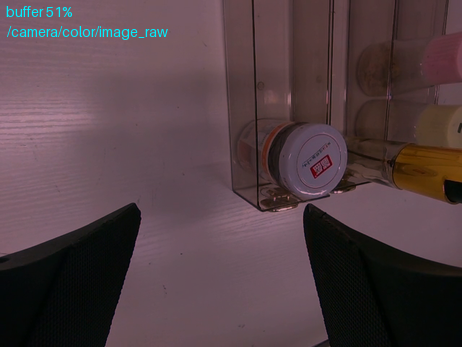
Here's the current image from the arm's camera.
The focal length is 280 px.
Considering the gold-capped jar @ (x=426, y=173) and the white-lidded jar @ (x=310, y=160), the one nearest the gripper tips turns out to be the white-lidded jar.
